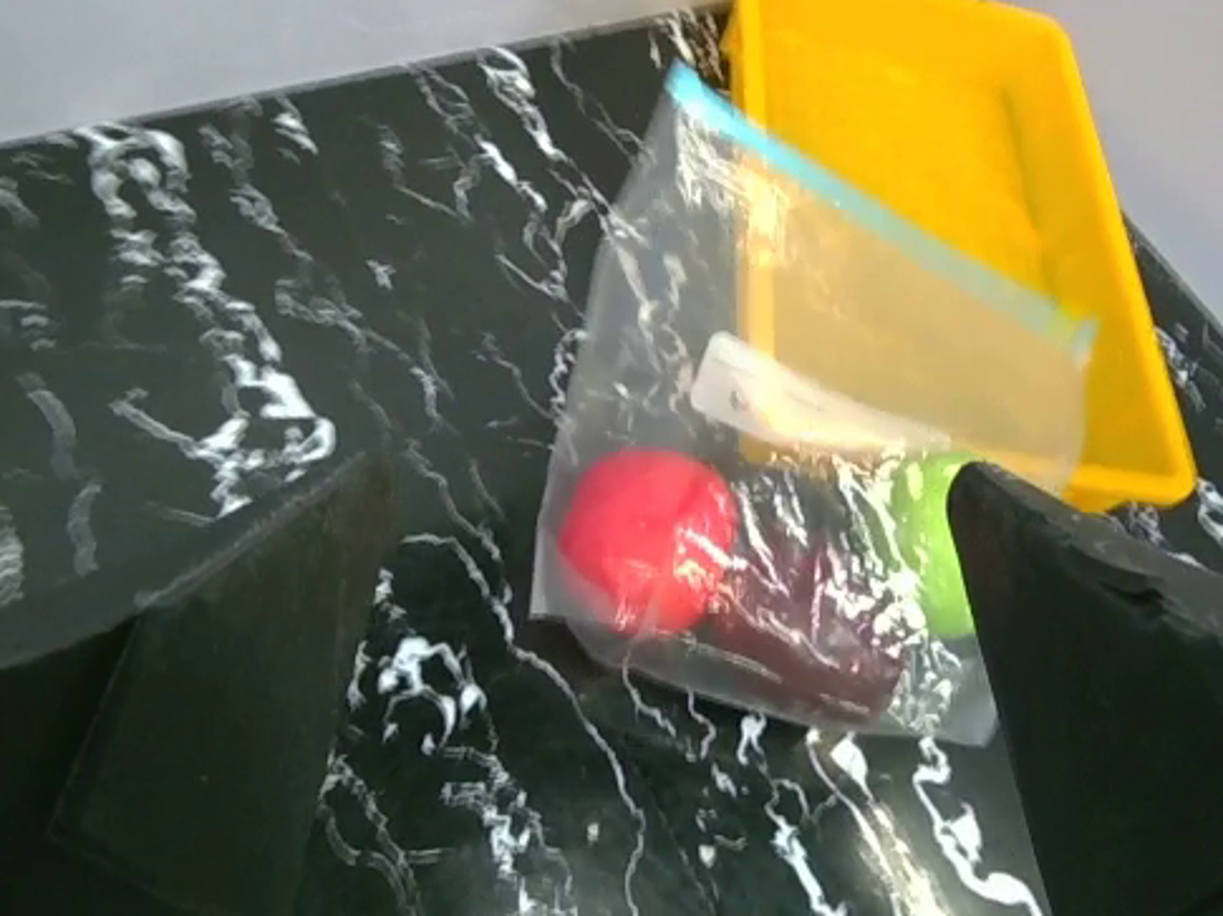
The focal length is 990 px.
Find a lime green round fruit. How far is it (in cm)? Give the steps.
Pixel: (926, 551)
Endpoints: (926, 458), (935, 634)
Size in pixels = sqrt((935 - 926)^2 + (634 - 458)^2) = 176 px
True size: about 7.8 cm
Distance = focal length * true size / size in pixels = 990 * 7.8 / 176 = 43.9 cm
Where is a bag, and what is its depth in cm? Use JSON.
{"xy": [793, 369], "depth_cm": 46.5}
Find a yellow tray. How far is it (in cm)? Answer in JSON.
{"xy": [939, 97], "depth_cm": 71.0}
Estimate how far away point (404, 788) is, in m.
0.38
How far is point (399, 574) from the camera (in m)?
0.43
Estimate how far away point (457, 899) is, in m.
0.37
